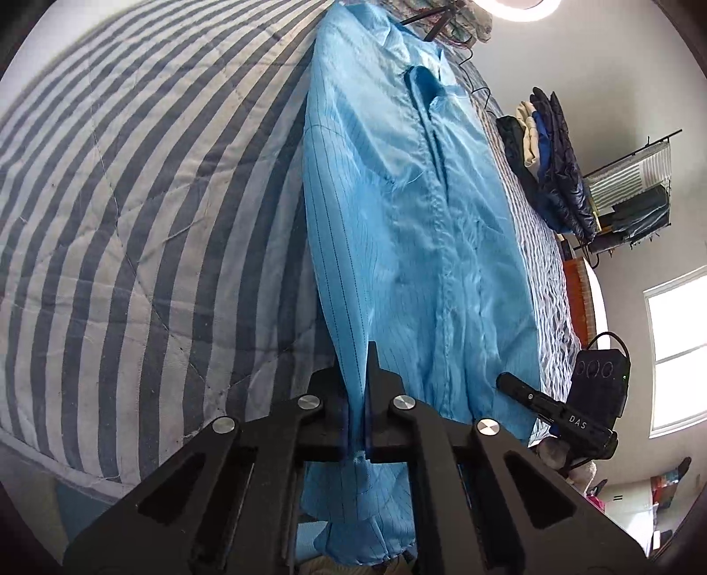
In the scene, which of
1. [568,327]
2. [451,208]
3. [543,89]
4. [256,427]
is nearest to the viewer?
[256,427]

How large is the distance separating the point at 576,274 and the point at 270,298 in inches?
79.79

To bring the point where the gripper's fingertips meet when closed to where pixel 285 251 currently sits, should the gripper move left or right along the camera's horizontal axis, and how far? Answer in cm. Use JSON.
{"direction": "left", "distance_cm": 3.9}

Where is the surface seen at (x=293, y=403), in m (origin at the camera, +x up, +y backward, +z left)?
(-0.038, -0.077, 0.020)

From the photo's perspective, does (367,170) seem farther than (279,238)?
Yes

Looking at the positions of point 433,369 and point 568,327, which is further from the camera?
point 568,327

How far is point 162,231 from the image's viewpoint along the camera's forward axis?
0.112 m

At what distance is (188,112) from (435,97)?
30.9cm

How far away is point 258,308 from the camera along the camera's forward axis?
0.133 meters

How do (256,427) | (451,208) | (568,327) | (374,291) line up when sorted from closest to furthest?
(256,427)
(374,291)
(451,208)
(568,327)

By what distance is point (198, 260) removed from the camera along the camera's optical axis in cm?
12.0

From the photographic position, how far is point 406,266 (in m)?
0.189

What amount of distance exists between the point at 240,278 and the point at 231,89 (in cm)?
14.9

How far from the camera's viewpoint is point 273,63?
7.12 inches

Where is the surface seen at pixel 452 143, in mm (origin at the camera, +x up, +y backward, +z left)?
(170, -291, -121)

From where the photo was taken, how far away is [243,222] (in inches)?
5.48

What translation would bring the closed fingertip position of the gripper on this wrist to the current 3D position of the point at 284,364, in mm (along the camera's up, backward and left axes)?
(-9, -2, 37)

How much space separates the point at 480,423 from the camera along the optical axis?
66mm

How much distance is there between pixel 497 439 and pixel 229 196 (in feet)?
0.540

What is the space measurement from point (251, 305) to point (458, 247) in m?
0.175

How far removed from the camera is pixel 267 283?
13.9 centimetres

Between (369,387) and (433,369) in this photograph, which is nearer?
(369,387)

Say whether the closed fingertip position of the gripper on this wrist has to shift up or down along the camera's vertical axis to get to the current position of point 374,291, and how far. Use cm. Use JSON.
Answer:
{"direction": "up", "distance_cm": 2.8}

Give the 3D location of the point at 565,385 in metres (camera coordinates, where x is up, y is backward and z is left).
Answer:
(-0.219, -0.407, -0.438)

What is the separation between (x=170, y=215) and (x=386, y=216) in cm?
14.3

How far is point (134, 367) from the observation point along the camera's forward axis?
89mm

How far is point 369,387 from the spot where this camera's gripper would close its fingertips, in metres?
0.042
